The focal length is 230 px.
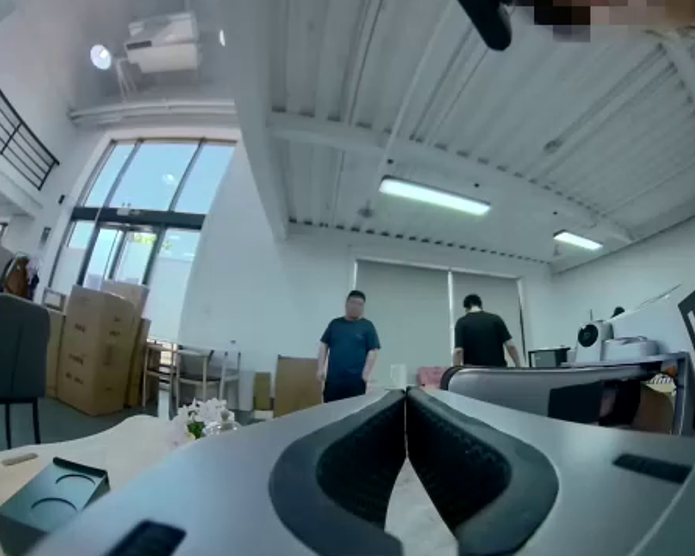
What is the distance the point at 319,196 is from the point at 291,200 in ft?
1.403

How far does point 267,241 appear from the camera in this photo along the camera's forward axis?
140.96 inches

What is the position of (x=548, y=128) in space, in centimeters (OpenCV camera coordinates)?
(171.0, -134.7, 137.8)

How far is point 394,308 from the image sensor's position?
12.167 ft

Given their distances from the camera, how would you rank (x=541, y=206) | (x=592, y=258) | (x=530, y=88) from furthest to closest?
(x=592, y=258)
(x=541, y=206)
(x=530, y=88)

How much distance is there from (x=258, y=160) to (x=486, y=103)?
200.8 cm

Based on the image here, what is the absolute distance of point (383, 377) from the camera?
3409 millimetres

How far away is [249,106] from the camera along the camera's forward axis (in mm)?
1475

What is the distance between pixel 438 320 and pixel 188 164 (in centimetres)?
547.8

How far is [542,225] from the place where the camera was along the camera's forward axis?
2.791m

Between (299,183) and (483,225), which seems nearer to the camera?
(299,183)

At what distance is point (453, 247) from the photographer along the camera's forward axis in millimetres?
4018

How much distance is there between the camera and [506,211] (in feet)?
8.747

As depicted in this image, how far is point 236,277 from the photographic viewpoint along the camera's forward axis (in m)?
3.385

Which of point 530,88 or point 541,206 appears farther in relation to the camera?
point 541,206

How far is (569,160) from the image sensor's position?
158.8 cm

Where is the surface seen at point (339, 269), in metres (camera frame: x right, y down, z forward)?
(-0.123, -0.132, 3.653)

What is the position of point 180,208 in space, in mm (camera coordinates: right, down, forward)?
(-3005, -1188, 3831)

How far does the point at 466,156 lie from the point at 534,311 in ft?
12.601

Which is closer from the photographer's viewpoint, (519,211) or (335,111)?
(335,111)

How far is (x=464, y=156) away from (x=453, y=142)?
0.221 m

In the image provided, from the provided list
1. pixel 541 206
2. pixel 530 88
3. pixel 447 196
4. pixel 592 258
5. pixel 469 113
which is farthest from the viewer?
pixel 592 258

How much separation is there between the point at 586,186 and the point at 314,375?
4.223m
